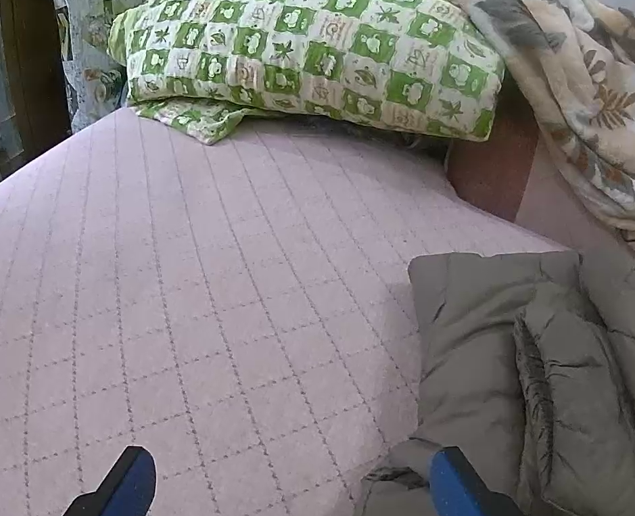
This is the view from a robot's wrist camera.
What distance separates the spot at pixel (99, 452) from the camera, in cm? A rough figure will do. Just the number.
19
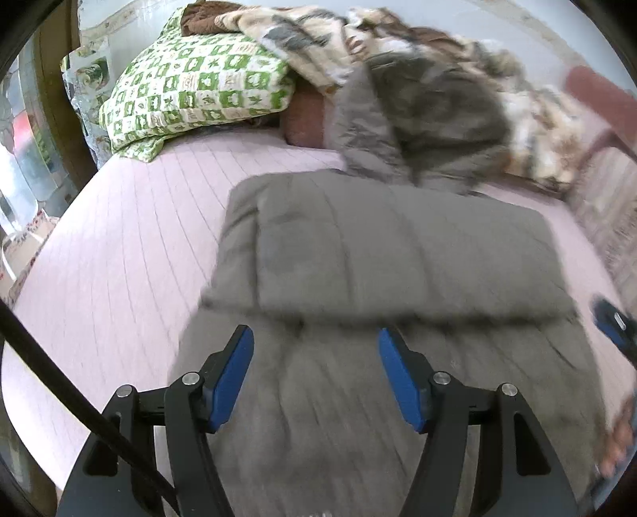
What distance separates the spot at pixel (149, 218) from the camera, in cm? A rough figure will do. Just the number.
33
